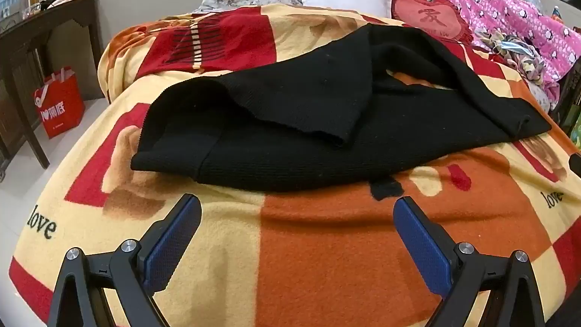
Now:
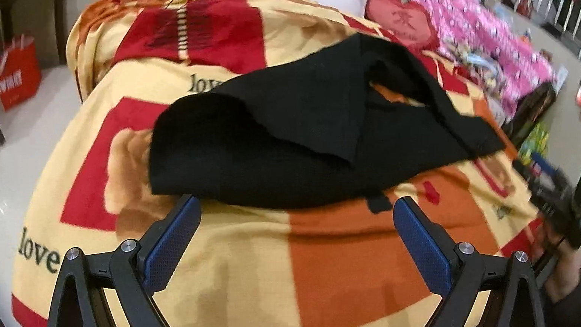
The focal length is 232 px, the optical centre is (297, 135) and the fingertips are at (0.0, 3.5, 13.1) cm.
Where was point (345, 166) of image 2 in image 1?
[347, 149]
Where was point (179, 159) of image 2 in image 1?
[168, 144]
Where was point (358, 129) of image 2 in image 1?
[359, 111]
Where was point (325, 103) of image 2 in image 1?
[323, 87]
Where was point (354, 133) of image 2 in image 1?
[352, 111]
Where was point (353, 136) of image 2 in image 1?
[352, 115]
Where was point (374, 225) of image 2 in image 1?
[375, 213]
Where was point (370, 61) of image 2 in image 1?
[382, 49]
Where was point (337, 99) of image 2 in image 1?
[338, 82]
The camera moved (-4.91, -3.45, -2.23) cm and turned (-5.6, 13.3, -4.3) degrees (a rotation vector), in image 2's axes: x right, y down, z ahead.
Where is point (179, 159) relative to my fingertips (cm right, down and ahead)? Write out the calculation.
Same point in image 1: (168, 144)
Lens distortion: too large to triangulate
Depth by eye ≈ 15.0 cm
Right of the camera ≈ -8.4 cm
Down from the camera ≈ 1.7 cm
Offset = (right, down, depth) − fingertips = (-8.4, 1.7, 15.0) − (0.0, 3.5, 13.1) = (-8.4, -1.8, 1.9) cm
If I closed now, would that point be between the fingertips? no
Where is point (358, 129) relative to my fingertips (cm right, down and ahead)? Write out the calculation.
Same point in image 1: (359, 111)
Lens distortion: small
Corrected for the turn = (359, 111) rotated by (5.6, -13.3, 4.3) degrees = (307, 92)
Parallax in x = 307 − 358 = -51 px
Pixels from centre = 307 − 297 = 10 px
Depth = (focal length × move right − pixels from centre × move ahead) ÷ parallax = (232 × (-4.91) − 10 × (-2.23)) ÷ (-51) = (-1139.12 − (-22.3)) ÷ (-51) = -1116.82 ÷ (-51) = 21.9 cm
Right of the camera ≈ 6.0 cm
Down from the camera ≈ -0.6 cm
Offset = (right, down, depth) − fingertips = (6.0, -0.6, 21.9) − (0.0, 3.5, 13.1) = (6.0, -4.1, 8.8) cm
If I closed now, would that point be between the fingertips? no
